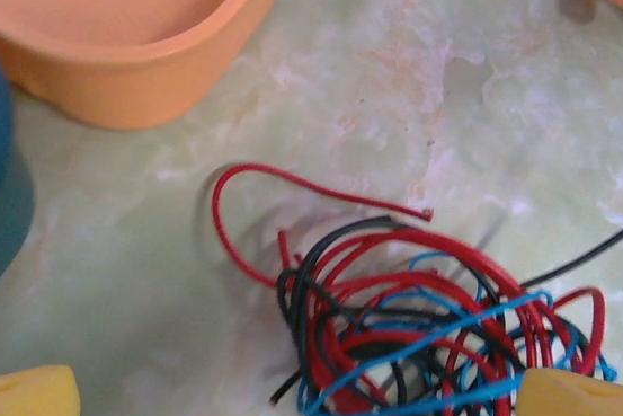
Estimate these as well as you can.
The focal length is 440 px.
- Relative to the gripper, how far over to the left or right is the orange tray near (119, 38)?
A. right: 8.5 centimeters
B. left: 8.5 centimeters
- B. left: 8.5 centimeters
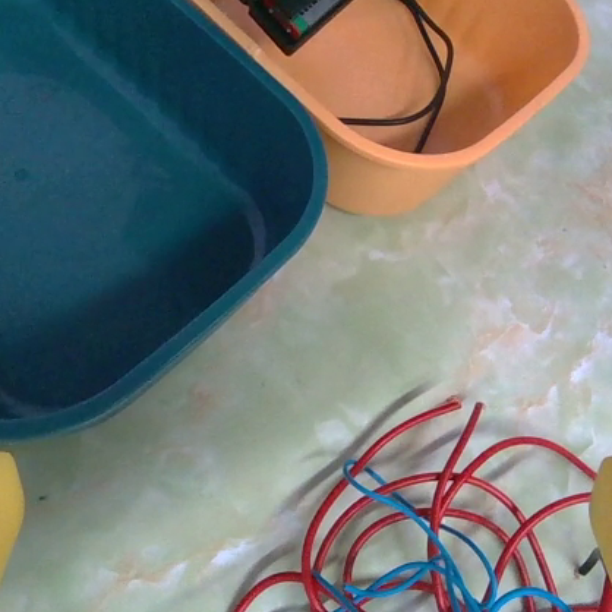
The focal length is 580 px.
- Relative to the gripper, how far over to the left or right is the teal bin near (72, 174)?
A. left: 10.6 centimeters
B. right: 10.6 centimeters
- A. left: 10.6 centimeters
